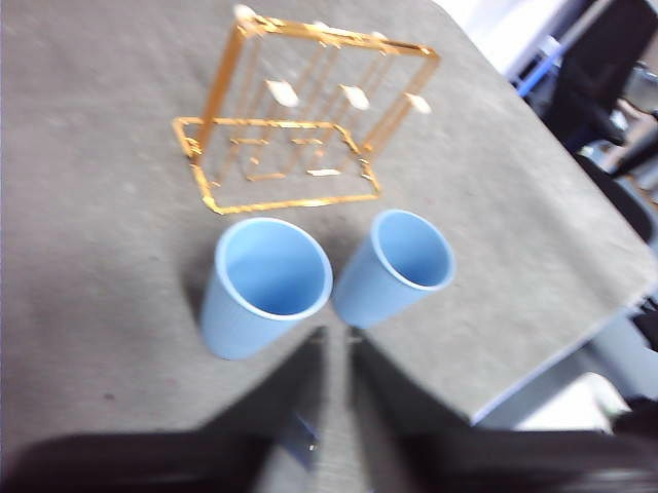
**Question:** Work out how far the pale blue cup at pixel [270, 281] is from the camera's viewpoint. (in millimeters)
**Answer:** around 391 millimeters

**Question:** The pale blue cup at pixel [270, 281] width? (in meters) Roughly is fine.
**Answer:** around 0.11 meters

